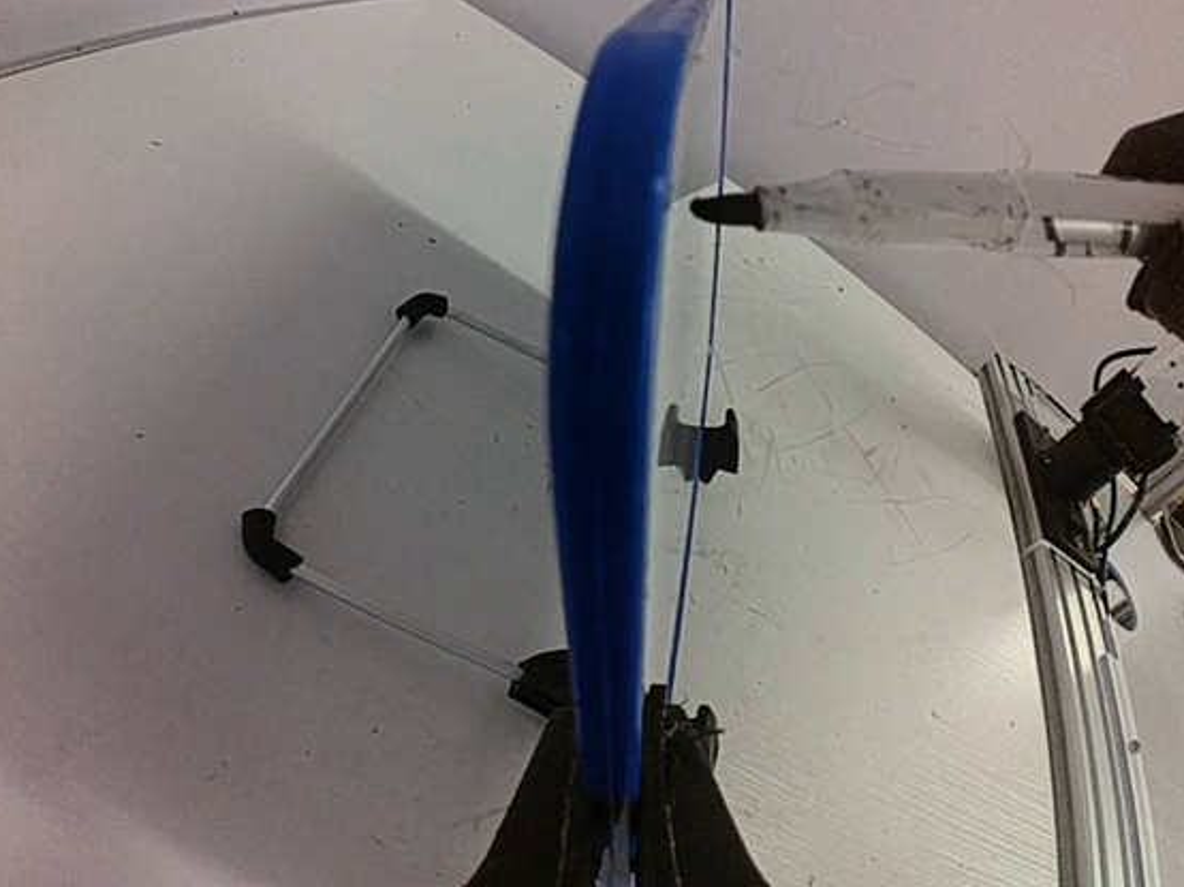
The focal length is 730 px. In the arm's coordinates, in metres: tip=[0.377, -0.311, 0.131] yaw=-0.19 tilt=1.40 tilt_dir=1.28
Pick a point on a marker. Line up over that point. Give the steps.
Marker: pixel (1009, 212)
Spot straight below the gripper: (394, 873)
Offset right in the picture ~ 0.002 m
Offset up in the picture ~ 0.022 m
Picture right, in the arm's axes = (cos(yaw), sin(yaw)) = (cos(-0.19), sin(-0.19)) = (0.982, -0.189)
Picture up, in the arm's axes = (-sin(yaw), cos(yaw)) = (0.189, 0.982)
Move = offset right * picture right + offset up * picture up = 0.002 * (0.982, -0.189) + 0.022 * (0.189, 0.982) = (0.006, 0.021) m
Goal = tip + move = (0.377, -0.311) + (0.006, 0.021) = (0.383, -0.290) m
Distance to move = sqrt(0.006**2 + 0.021**2) = 0.022 m
Lined up before moving (within 0.02 m)? 0.022 >= 0.02, so no
